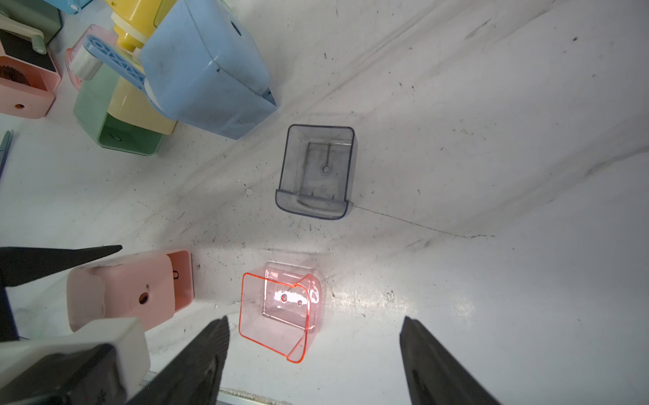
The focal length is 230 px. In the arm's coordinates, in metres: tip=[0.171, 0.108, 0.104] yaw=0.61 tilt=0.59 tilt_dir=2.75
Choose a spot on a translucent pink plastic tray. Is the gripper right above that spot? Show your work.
Translucent pink plastic tray: at (282, 305)
Spot straight below the gripper: (355, 273)
Error right in the image ≈ -0.066 m
Error up in the image ≈ -0.033 m
Image right, in the arm's axes = (cos(yaw), sin(yaw)) = (cos(0.61), sin(0.61)) = (0.820, 0.573)
Image up, in the arm's axes = (-sin(yaw), cos(yaw)) = (-0.573, 0.820)
Move = error right × image right + error up × image up = -0.066 × (0.820, 0.573) + (-0.033) × (-0.573, 0.820) = (-0.035, -0.065) m
Goal = tip + move = (0.171, 0.108) + (-0.035, -0.065) = (0.136, 0.043) m
Length of the move = √((-0.035)² + (-0.065)²) = 0.074 m
Lined up (within 0.02 m)? 0.074 ≥ 0.02, so no
